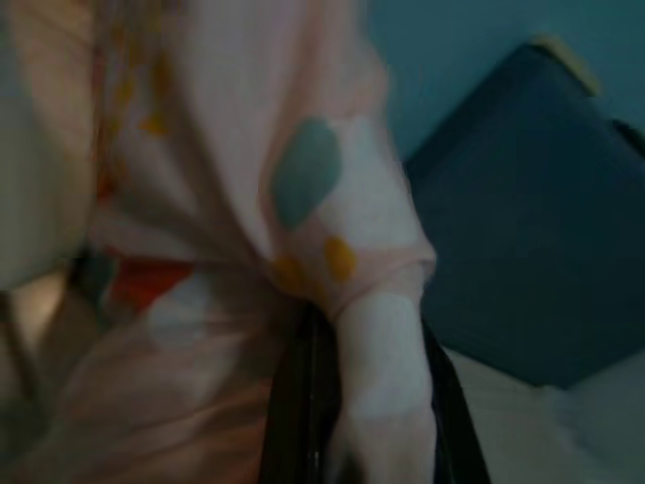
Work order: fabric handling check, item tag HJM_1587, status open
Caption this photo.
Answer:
Patterned pink fabric at a robot gripper
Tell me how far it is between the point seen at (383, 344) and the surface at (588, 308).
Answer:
0.910 metres
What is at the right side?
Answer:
It is a large, dark blue, flat-looking object with a tan patch at its top corner.
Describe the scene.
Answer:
A dim, blurry close-up shows pale pink fabric with a colorful pattern of teal, yellow, red and white shapes, bunched around dark gripper fingers at the bottom. A large dark blue, flat-looking object sits behind it on the right, against a teal background. Pale surfaces are visible at the lower right.
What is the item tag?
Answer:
HJM_1587
